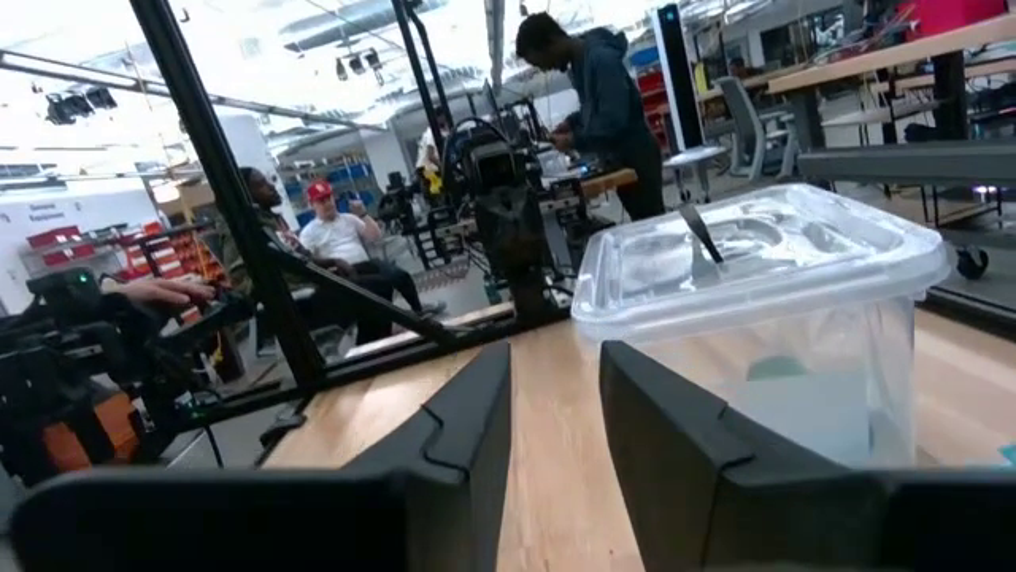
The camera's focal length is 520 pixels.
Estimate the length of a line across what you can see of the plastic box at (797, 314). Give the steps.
Physical size ≈ 22.7 cm
Edge pixels: (590, 245), (912, 353)
Size in pixels = sqrt((912 - 590)^2 + (353 - 245)^2) = 340 px
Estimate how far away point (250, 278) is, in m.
0.747
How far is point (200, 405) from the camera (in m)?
0.831
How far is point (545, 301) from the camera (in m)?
0.778
